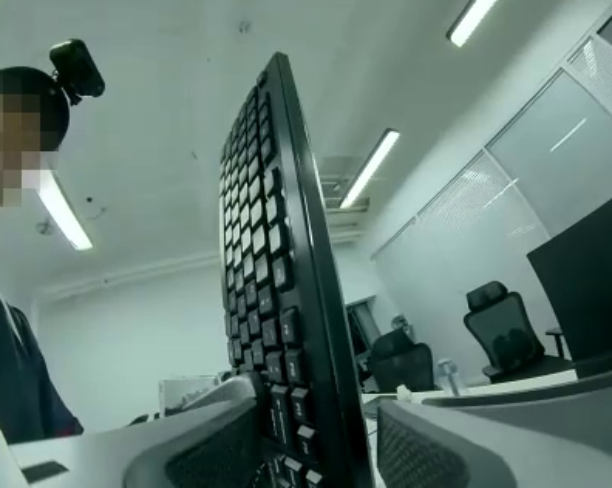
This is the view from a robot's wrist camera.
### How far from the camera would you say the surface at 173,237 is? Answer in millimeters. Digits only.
3055

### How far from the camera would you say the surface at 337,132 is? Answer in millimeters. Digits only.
2848

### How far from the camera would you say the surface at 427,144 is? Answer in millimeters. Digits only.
2873

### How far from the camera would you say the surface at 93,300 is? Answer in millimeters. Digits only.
2657

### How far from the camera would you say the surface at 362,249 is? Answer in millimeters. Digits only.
4317

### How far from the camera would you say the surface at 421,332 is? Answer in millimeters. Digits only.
3217

